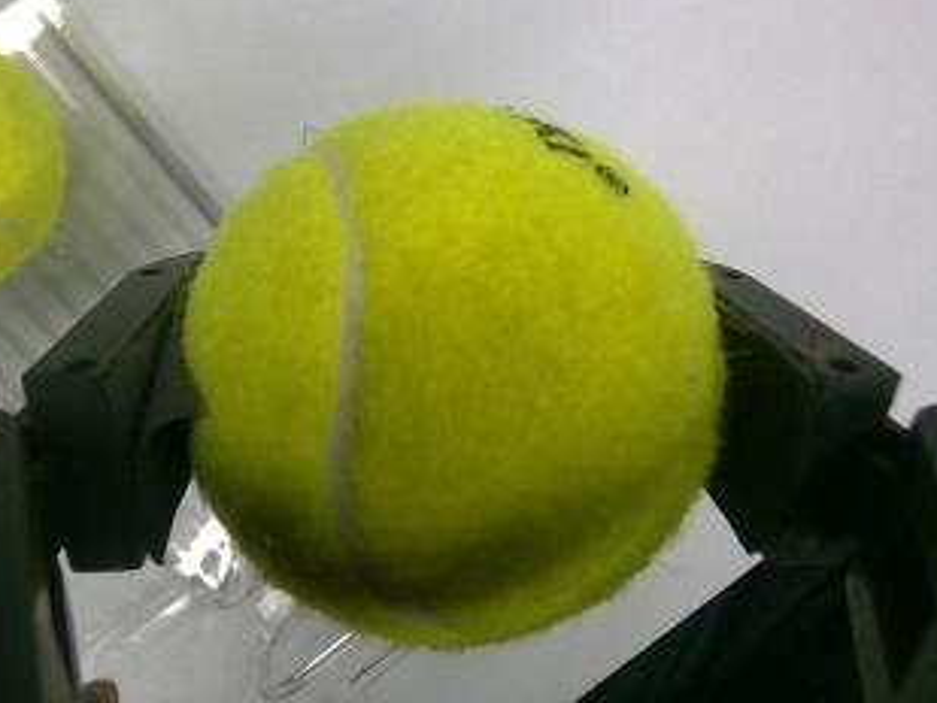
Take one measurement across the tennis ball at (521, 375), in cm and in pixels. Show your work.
Actual span ≈ 6.3 cm
Opposite edges: (192, 375), (723, 375)
Span in the image = 723 − 192 = 531 px
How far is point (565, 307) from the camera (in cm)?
6.7
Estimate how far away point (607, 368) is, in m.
0.068
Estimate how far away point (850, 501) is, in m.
0.078
